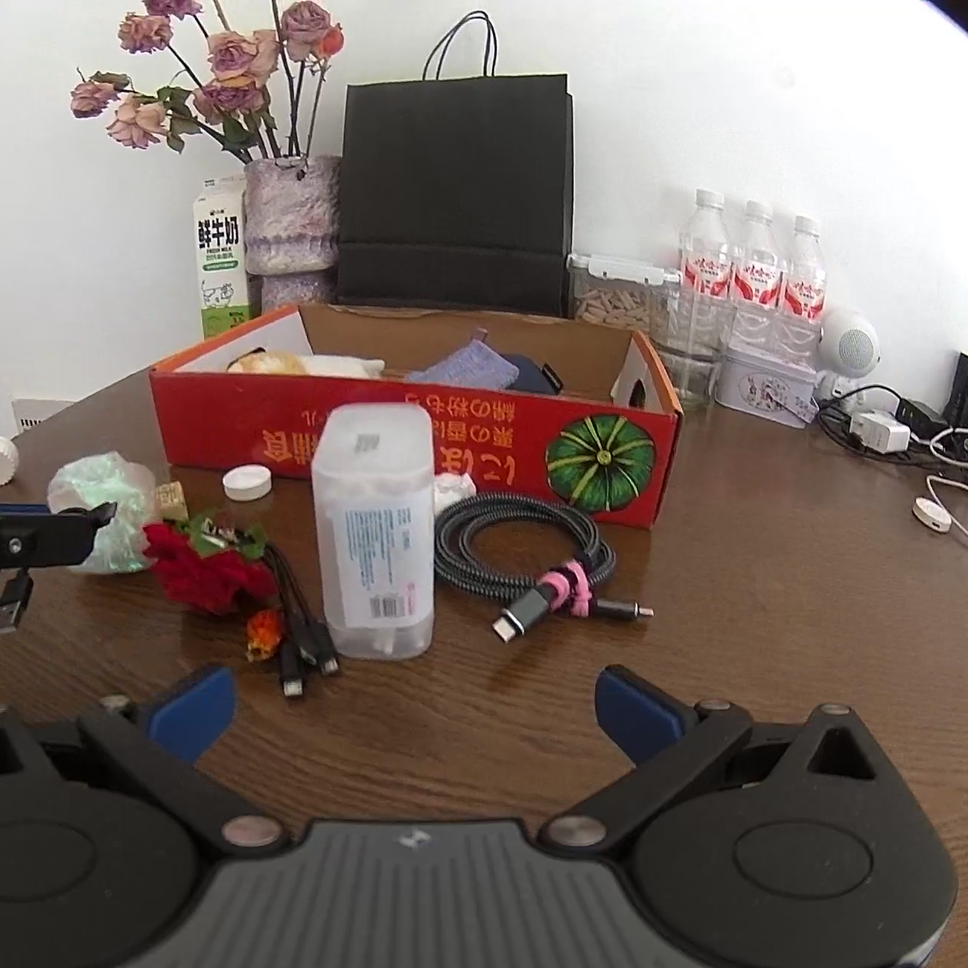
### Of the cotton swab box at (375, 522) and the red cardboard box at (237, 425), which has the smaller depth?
the cotton swab box

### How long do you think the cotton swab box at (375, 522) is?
10.1 centimeters

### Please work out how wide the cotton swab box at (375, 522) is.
4.0 centimeters

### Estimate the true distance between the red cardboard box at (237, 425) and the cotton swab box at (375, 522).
18.8 centimeters

